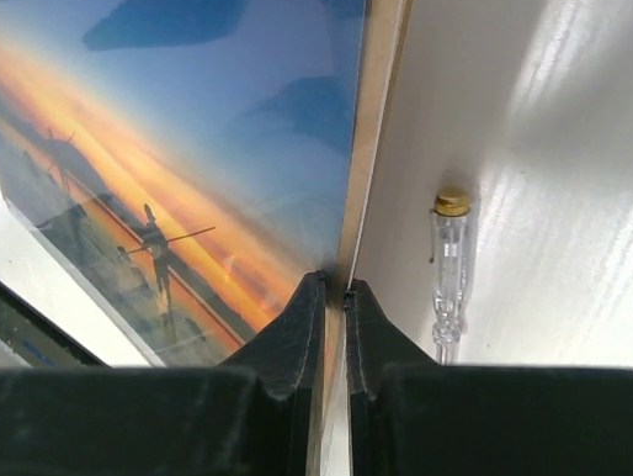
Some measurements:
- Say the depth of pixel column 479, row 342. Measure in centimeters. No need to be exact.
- around 21cm
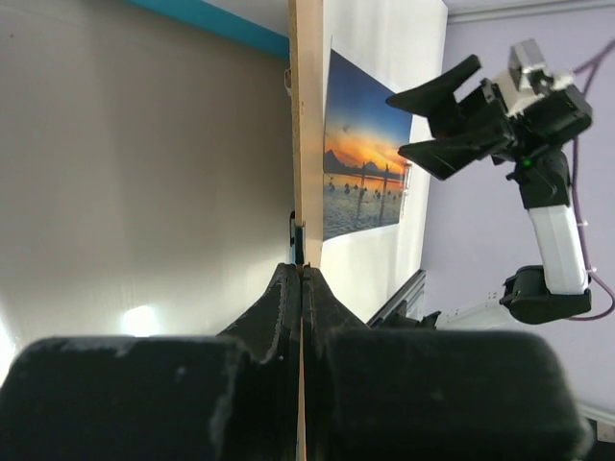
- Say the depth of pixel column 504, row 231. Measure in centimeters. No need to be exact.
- around 104cm
